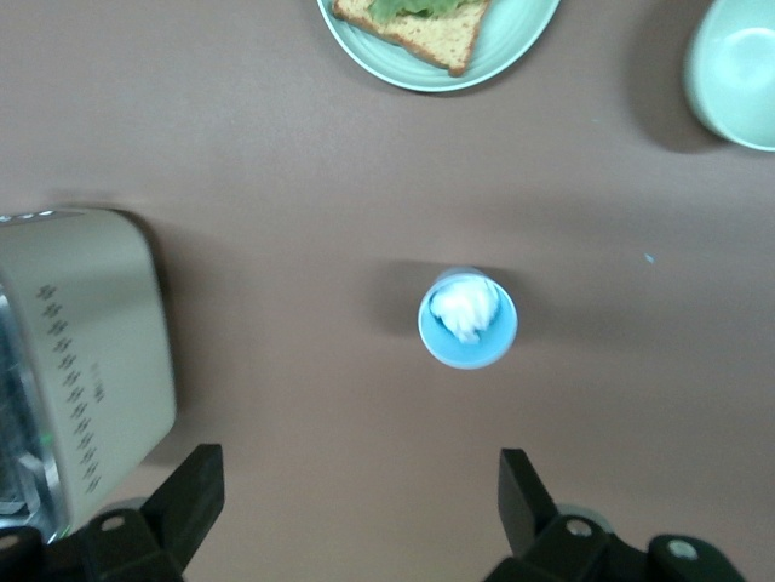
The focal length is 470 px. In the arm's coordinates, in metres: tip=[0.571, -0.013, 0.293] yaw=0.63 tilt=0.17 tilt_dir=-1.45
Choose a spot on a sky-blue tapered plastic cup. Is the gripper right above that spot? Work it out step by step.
Sky-blue tapered plastic cup: at (466, 357)
Where the gripper would land: (406, 287)
Error right in the picture: about 0.053 m
Error up in the picture: about -0.043 m
Picture right, in the arm's axes = (cos(yaw), sin(yaw)) = (cos(0.63), sin(0.63)) = (0.808, 0.589)
Picture up, in the arm's axes = (-sin(yaw), cos(yaw)) = (-0.589, 0.808)
Move = error right * picture right + error up * picture up = 0.053 * (0.808, 0.589) + (-0.043) * (-0.589, 0.808) = (0.068, -0.004) m
Target = tip + move = (0.571, -0.013) + (0.068, -0.004) = (0.639, -0.017) m
Distance to move = sqrt(0.068^2 + (-0.004)^2) = 0.068 m
Lined up (within 0.02 m)? 0.068 >= 0.02, so no
